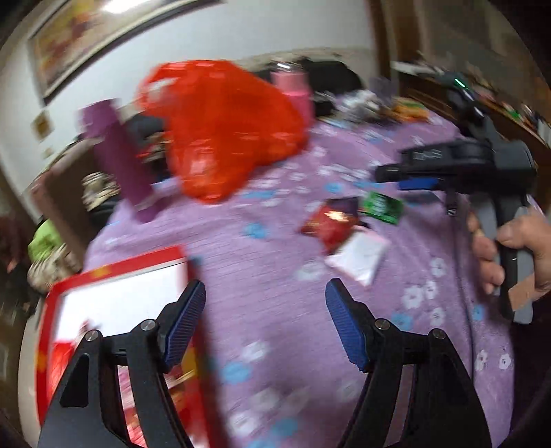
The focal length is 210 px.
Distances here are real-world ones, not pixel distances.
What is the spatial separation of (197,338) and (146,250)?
147 millimetres

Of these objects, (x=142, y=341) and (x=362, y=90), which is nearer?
(x=142, y=341)

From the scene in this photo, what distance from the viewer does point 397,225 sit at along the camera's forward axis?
215 mm

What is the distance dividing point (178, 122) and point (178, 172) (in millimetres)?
85

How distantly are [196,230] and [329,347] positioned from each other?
20.3 centimetres

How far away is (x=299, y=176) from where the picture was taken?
31.7 cm

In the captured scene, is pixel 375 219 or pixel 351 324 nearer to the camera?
pixel 351 324

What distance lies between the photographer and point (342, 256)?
0.187 m

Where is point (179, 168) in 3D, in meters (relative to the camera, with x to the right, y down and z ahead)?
(-0.145, -0.097, 0.329)

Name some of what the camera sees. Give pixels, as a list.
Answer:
- red tray (51, 303)

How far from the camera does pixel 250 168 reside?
0.328 m

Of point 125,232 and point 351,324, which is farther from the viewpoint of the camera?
point 125,232

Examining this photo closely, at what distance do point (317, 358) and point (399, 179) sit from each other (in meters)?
0.179

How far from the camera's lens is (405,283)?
165 mm

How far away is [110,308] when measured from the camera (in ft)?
0.642

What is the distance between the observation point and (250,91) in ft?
0.990

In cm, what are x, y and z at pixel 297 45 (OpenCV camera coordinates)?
(24.7, -139.2, 118.8)

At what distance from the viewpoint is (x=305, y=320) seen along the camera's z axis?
167 millimetres
